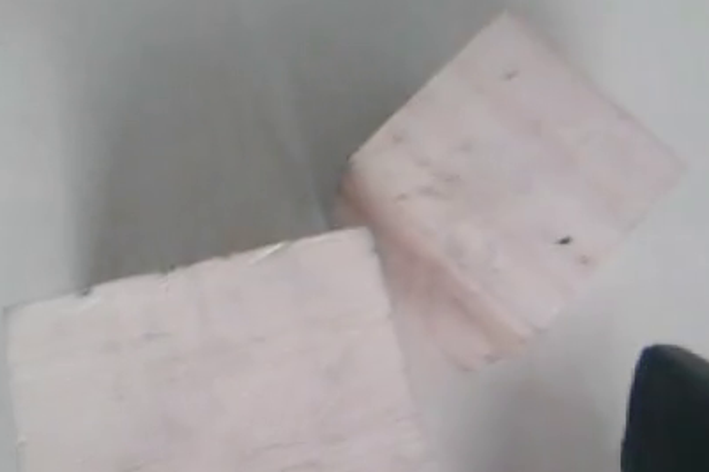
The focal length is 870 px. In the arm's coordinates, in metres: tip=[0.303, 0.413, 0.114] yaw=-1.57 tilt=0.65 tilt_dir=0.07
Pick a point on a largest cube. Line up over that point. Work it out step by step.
Largest cube: at (227, 428)
Going straight down, the gripper lands at: (284, 406)
Gap right in the picture: about -0.012 m
Gap up in the picture: about -0.004 m
Picture right, in the arm's axes = (cos(yaw), sin(yaw)) = (cos(-1.57), sin(-1.57)) = (0.001, -1.000)
Picture up, in the arm's axes = (-sin(yaw), cos(yaw)) = (1.000, 0.001)
Move = gap right * picture right + gap up * picture up = -0.012 * (0.001, -1.000) + (-0.004) * (1.000, 0.001) = (-0.004, 0.012) m
Goal = tip + move = (0.303, 0.413) + (-0.004, 0.012) = (0.299, 0.425) m
Distance to move = sqrt((-0.004)^2 + 0.012^2) = 0.013 m
Lined up before the move (within 0.02 m)? 0.013 < 0.02, so yes
